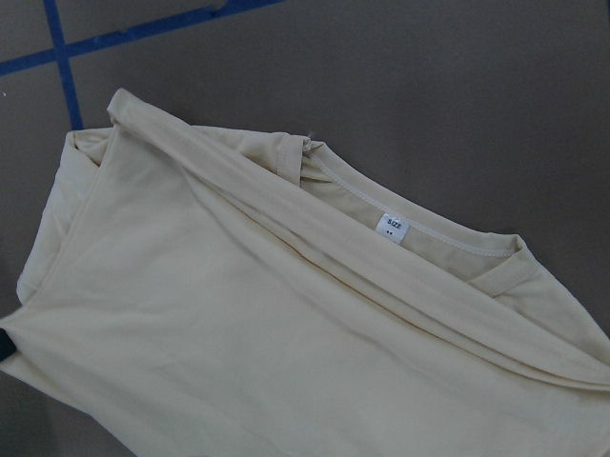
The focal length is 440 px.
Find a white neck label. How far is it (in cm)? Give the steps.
Location: (391, 226)
Edges: (379, 220), (404, 235)
Apparent size = √((404 - 379)² + (235 - 220)²) = 29 px
Physical size ≈ 2.1 cm
Distance = focal length × physical size / apparent size = 440 × 2.1 / 29 = 31.9 cm
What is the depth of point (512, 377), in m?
0.299
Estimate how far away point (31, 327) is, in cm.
35.6
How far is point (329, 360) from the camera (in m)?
0.327
